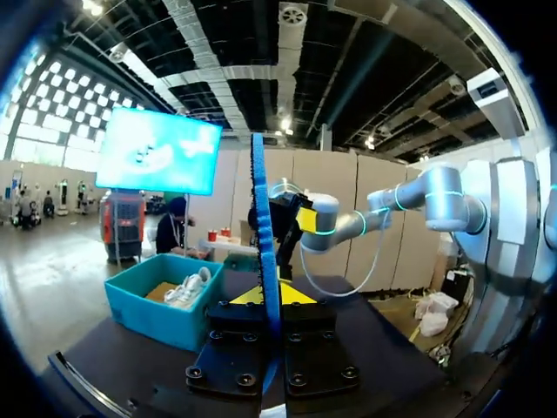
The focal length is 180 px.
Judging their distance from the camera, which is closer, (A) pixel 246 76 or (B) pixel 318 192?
(B) pixel 318 192

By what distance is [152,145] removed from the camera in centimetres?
112.2

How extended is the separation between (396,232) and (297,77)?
527.1 cm

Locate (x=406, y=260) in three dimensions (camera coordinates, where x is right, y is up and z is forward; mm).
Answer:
(1866, -683, 2115)

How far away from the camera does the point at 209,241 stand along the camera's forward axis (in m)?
1.837

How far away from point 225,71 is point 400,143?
7.229m

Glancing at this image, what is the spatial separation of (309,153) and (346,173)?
0.527m

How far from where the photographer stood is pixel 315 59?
3.708 meters

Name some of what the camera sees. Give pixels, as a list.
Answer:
- insole [263, 252]

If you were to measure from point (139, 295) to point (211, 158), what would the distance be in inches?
50.51

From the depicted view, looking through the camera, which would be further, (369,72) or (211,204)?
(369,72)

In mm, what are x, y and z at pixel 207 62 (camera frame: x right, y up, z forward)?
(-1940, 4250, 3594)

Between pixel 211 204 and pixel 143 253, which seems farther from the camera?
pixel 143 253

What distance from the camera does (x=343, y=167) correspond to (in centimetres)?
210.2

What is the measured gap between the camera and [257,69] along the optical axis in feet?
13.406

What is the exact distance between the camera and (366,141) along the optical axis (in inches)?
277.12

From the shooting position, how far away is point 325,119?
6.674 metres

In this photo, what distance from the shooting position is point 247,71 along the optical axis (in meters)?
4.187
